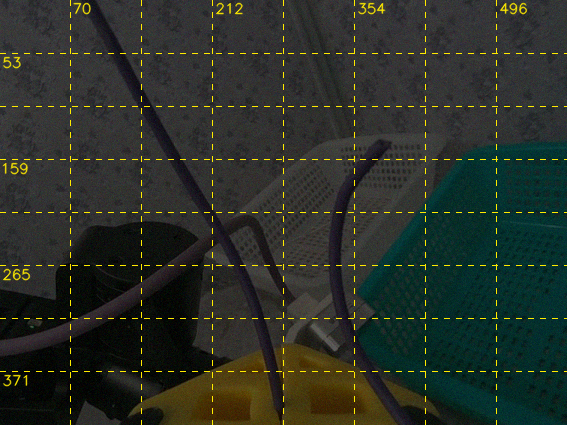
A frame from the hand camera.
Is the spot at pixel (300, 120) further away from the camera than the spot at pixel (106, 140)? yes
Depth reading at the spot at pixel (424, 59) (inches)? about 23.4 inches
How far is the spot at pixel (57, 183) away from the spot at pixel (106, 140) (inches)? about 3.9 inches
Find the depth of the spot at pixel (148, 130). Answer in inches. about 24.9 inches
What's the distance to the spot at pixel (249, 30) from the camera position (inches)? about 27.0 inches
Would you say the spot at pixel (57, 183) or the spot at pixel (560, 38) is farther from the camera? the spot at pixel (57, 183)
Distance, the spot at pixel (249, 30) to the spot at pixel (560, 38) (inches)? about 18.4 inches
